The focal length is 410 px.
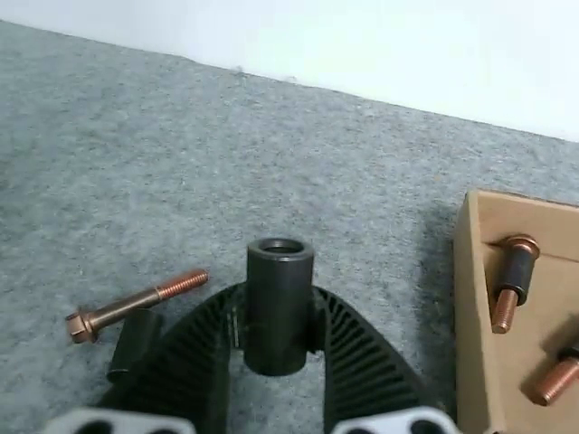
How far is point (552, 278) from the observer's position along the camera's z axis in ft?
0.834

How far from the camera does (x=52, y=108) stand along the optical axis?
0.379 meters

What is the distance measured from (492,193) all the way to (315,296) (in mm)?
181

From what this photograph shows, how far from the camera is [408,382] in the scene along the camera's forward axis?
85mm

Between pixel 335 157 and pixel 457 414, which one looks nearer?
pixel 457 414

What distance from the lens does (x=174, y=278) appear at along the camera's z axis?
0.242 m

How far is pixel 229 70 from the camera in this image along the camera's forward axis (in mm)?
458

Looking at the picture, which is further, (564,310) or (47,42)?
(47,42)

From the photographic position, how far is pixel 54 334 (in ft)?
0.690

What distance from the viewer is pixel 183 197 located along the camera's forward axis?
0.296 metres

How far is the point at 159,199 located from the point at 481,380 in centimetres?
22.9

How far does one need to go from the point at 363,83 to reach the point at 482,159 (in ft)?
0.480

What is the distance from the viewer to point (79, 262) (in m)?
0.246

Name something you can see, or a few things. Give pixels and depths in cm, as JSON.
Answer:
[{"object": "black sleeve", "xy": [279, 299], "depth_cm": 11.2}]

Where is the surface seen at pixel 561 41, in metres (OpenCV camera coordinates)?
(0.222, -0.149, 0.345)

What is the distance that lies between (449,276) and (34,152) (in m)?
0.325

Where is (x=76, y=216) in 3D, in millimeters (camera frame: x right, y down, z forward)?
(-150, -1, 275)

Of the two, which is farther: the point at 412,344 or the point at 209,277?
the point at 209,277
